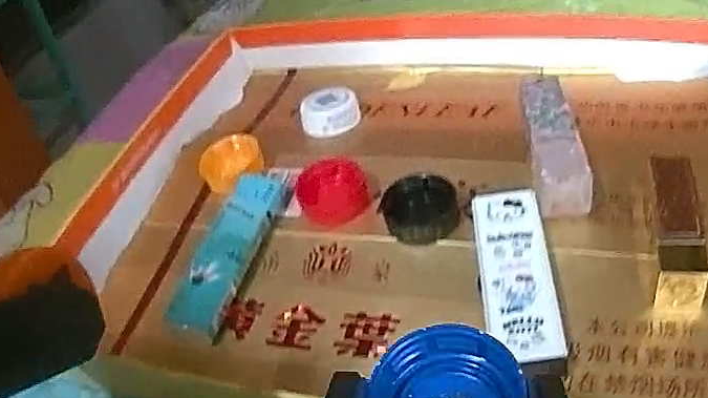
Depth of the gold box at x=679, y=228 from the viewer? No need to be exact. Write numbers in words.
Twenty-two centimetres

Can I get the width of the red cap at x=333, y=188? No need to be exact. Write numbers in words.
Three centimetres

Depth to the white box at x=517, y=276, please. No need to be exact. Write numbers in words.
Twenty-two centimetres

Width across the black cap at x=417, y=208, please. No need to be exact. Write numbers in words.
Three centimetres

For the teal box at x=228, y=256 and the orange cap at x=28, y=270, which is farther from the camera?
The teal box

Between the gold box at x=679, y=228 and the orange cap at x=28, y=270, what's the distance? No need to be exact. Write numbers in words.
Twenty centimetres

